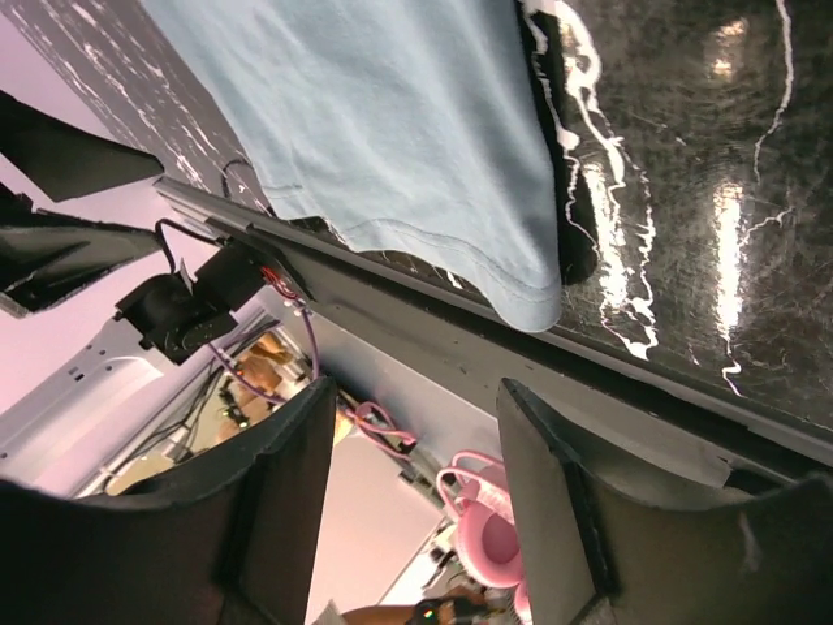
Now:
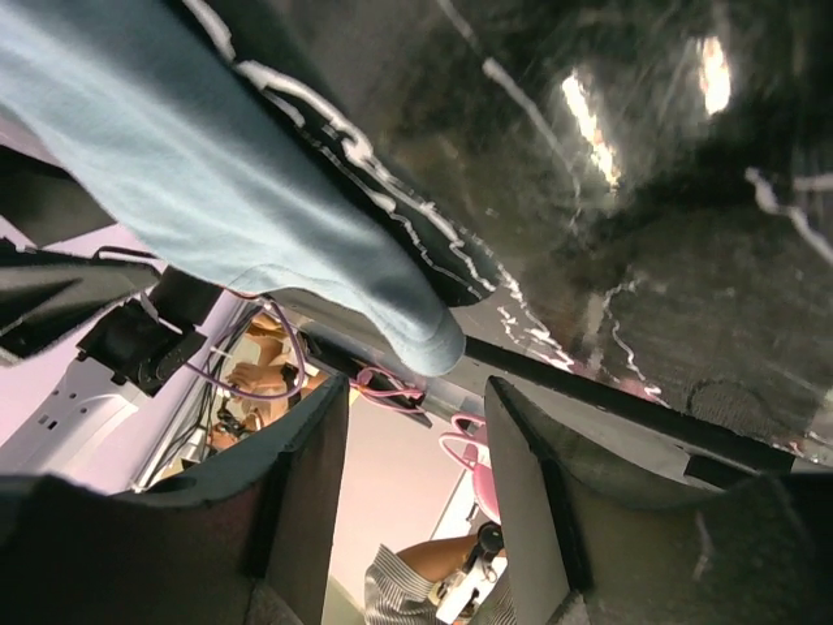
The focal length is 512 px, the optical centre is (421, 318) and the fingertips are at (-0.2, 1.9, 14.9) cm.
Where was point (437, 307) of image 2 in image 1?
[557, 263]
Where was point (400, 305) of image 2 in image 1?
[538, 244]
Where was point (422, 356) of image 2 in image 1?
[530, 305]
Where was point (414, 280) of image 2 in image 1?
[552, 228]
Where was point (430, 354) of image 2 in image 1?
[537, 305]
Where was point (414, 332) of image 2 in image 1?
[536, 277]
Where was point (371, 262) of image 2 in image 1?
[533, 195]
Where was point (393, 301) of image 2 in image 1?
[535, 238]
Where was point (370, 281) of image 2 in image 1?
[524, 213]
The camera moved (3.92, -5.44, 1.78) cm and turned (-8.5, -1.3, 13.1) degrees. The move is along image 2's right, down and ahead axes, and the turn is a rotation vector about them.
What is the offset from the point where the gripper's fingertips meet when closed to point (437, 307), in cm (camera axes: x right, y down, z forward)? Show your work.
In image 1: (557, 263)
Lens distortion: small
Corrected for the turn = (557, 263) rotated by (8.5, 1.3, -13.1) degrees = (548, 152)
Disparity in y = 152 - 307 = -155 px
Pixels from centre = 152 - 318 = -166 px
Depth = (focal length · move down - pixels from centre · move ahead) / disparity = (512 · (-5.44) - (-166) · 1.78) / (-155) = (-2785.28 - (-295.48)) / (-155) = -2489.8 / (-155) = 16.1 cm
Right of the camera = (x - centre x) · depth / focal length = (437 - 421) · 16.1 / 512 = 0.5 cm
Down from the camera = (y - centre y) · depth / focal length = (307 - 318) · 16.1 / 512 = -0.3 cm
From the fingertips = (right, down, depth) - fingertips = (0.5, -0.3, 16.1) - (-0.2, 1.9, 14.9) = (0.7, -2.2, 1.2) cm
Between the fingers? no
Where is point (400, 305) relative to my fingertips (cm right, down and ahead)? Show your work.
In image 1: (538, 244)
Lens distortion: small
Corrected for the turn = (538, 244) rotated by (8.5, 1.3, -13.1) degrees = (525, 137)
Disparity in y = 137 - 305 = -168 px
Pixels from centre = 137 - 318 = -181 px
Depth = (focal length · move down - pixels from centre · move ahead) / disparity = (512 · (-5.44) - (-181) · 1.78) / (-168) = (-2785.28 - (-322.18)) / (-168) = -2463.1 / (-168) = 14.7 cm
Right of the camera = (x - centre x) · depth / focal length = (400 - 421) · 14.7 / 512 = -0.6 cm
Down from the camera = (y - centre y) · depth / focal length = (305 - 318) · 14.7 / 512 = -0.4 cm
From the fingertips = (right, down, depth) - fingertips = (-0.6, -0.4, 14.7) - (-0.2, 1.9, 14.9) = (-0.4, -2.3, -0.2) cm
Between the fingers? no
